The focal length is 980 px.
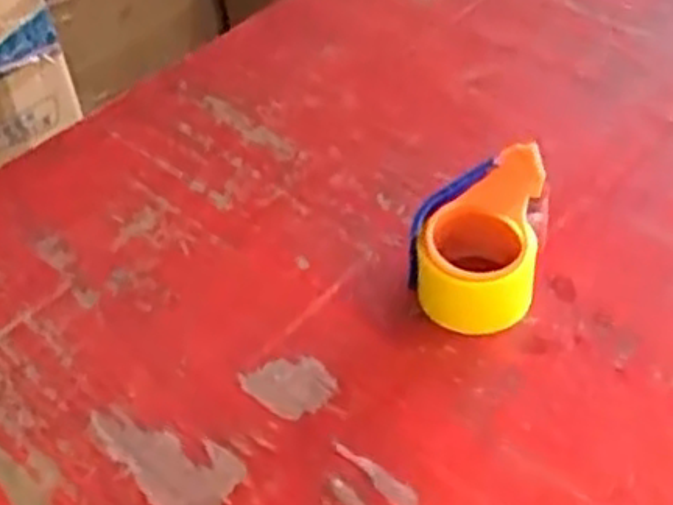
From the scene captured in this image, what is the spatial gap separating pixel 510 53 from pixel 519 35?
0.03 m

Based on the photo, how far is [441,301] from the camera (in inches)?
30.46

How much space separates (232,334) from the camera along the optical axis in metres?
0.79

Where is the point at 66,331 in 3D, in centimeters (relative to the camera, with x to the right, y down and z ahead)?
(-22.0, 6.4, 81.6)

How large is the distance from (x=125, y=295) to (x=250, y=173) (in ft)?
0.59

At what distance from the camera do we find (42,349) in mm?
804

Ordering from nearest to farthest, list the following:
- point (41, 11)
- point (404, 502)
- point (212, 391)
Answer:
point (404, 502) < point (212, 391) < point (41, 11)

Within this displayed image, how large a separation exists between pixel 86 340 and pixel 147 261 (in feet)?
0.30

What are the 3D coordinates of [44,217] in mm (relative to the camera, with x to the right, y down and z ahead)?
(-265, -32, 905)

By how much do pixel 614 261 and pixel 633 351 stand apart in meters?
0.10

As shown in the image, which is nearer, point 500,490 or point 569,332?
point 500,490

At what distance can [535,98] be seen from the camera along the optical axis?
1003 millimetres

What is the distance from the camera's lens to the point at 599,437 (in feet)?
2.35

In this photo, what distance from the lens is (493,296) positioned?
0.75 metres

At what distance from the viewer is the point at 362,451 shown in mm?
718

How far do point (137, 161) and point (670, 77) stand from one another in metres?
0.55

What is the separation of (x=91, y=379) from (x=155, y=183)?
22.9 cm

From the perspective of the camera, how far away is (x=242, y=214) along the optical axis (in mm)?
905

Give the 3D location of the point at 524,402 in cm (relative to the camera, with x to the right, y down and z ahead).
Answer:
(14.1, 11.3, 74.2)

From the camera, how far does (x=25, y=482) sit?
2.375ft

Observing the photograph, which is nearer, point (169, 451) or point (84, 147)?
point (169, 451)

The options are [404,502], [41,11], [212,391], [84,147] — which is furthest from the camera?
[41,11]
